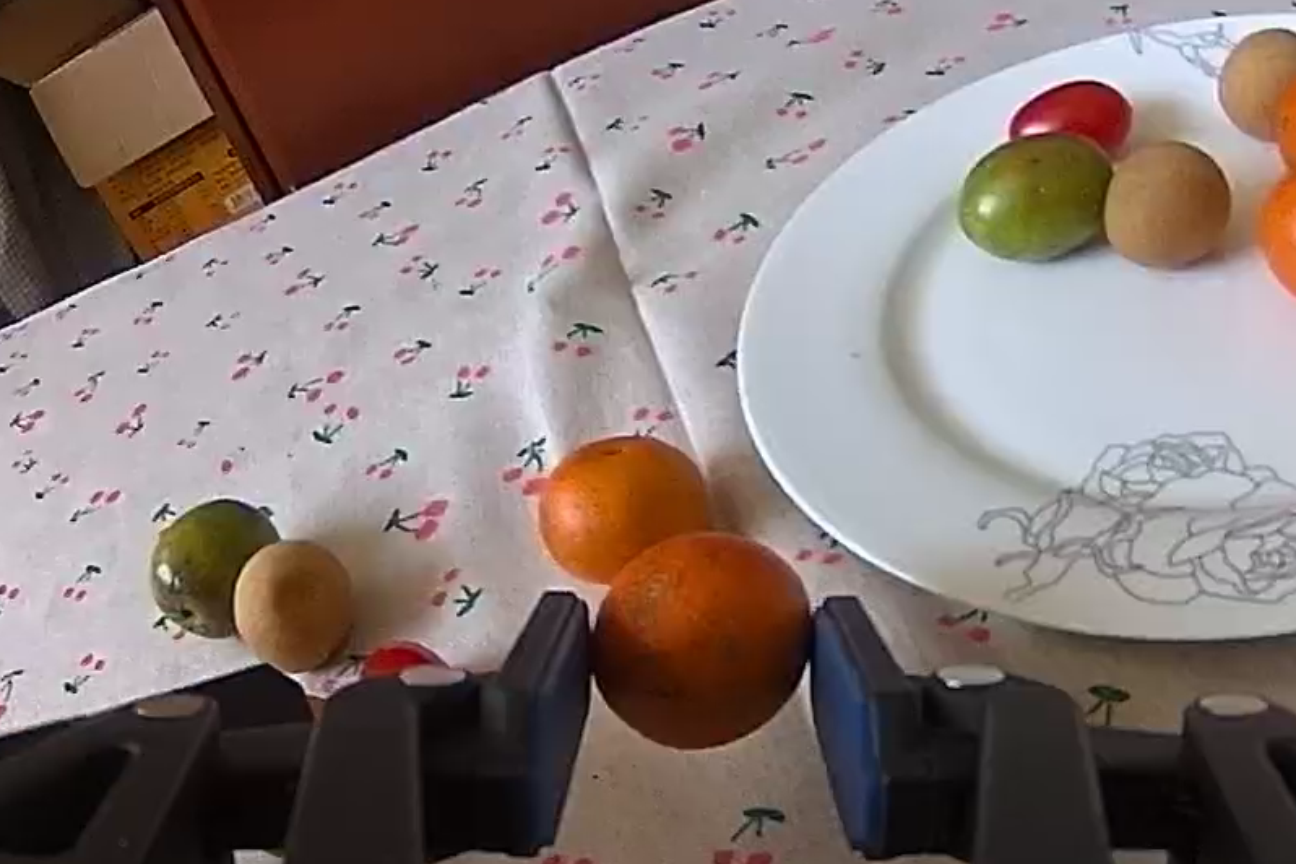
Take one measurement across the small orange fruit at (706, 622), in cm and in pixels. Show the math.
Actual size ~ 2.6 cm
Edges: (671, 745), (731, 535)
Apparent size = sqrt((731 - 671)**2 + (745 - 535)**2) = 218 px
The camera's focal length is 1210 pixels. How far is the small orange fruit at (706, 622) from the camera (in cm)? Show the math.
Distance from the camera = focal length * actual size / apparent size = 1210 * 2.6 / 218 = 14.4 cm
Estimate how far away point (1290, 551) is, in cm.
16.5
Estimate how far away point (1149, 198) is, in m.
0.23
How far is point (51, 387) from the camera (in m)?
0.40
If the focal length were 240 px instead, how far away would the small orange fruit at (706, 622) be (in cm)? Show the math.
Distance from the camera = focal length * actual size / apparent size = 240 * 2.6 / 218 = 2.9 cm
